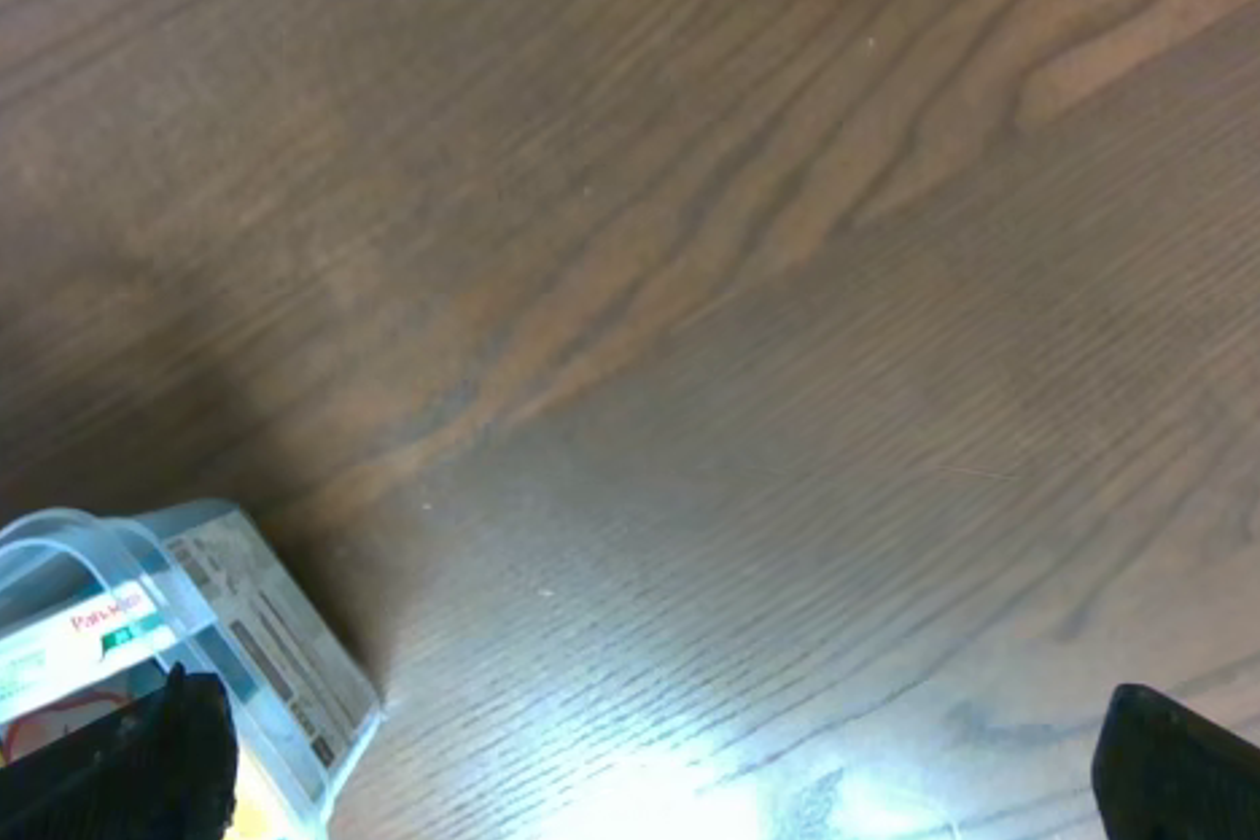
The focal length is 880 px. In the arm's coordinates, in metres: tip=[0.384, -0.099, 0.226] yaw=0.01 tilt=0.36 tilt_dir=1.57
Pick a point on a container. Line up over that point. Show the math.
Container: at (44, 631)
Spot straight below the gripper: (663, 482)
Error right in the image: about -0.182 m
Error up in the image: about -0.036 m
Image right, in the arm's axes = (cos(yaw), sin(yaw)) = (cos(0.01), sin(0.01)) = (1.000, 0.010)
Image up, in the arm's axes = (-sin(yaw), cos(yaw)) = (-0.010, 1.000)
Move = error right * image right + error up * image up = -0.182 * (1.000, 0.010) + (-0.036) * (-0.010, 1.000) = (-0.182, -0.038) m
New position = tip + move = (0.384, -0.099) + (-0.182, -0.038) = (0.202, -0.137) m
Length of the move = sqrt((-0.182)^2 + (-0.038)^2) = 0.186 m
Lined up already (within 0.02 m)? 0.186 >= 0.02, so no
